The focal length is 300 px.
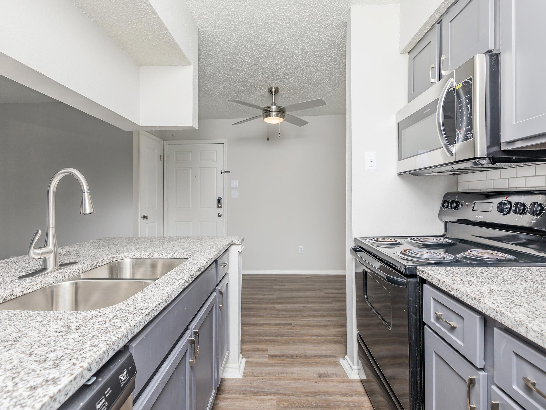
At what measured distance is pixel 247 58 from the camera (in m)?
2.67

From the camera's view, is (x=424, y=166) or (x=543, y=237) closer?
(x=543, y=237)

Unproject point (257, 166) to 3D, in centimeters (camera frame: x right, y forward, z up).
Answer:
(-23, 451, 59)

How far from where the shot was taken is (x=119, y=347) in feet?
2.05

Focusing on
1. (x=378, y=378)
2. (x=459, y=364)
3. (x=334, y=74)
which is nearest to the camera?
(x=459, y=364)

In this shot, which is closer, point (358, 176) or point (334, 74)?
point (358, 176)

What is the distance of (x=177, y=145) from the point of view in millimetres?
4569

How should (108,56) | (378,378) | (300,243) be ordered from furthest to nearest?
(300,243) → (108,56) → (378,378)

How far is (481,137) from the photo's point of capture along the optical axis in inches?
44.1

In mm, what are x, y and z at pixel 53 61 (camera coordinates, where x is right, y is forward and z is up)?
(-938, 1301, 615)

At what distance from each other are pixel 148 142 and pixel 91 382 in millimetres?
3973

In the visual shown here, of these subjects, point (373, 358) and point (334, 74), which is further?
point (334, 74)

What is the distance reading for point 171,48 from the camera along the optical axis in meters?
1.85

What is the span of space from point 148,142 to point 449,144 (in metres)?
3.78

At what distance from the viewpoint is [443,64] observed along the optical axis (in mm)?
1473

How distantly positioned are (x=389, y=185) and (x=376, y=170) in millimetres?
123

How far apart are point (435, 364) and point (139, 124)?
85.3 inches

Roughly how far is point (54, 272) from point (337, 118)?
4016mm

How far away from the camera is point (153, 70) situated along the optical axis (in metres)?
2.09

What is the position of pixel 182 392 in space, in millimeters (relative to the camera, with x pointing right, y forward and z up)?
(-320, 1060, -665)

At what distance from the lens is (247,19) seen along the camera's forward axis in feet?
6.86

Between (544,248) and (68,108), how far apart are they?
4.30 metres

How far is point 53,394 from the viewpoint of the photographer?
1.42ft
